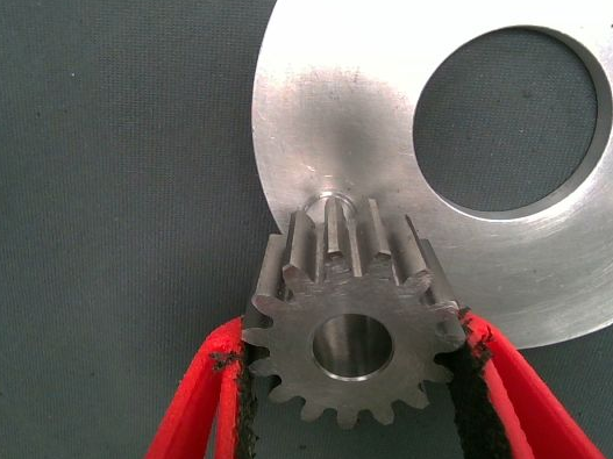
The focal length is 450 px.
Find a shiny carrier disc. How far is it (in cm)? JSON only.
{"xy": [340, 85], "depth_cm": 11.5}
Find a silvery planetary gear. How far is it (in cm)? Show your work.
Location: (350, 339)
Endpoints: (295, 213), (392, 414)
Apparent size = sqrt((392 - 295)^2 + (414 - 213)^2) = 223 px
Real size ≈ 4.7 cm
Depth = focal length * real size / apparent size = 450 * 4.7 / 223 = 9.5 cm
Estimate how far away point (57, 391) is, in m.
0.17
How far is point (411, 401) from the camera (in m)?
0.09
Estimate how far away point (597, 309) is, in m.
0.13
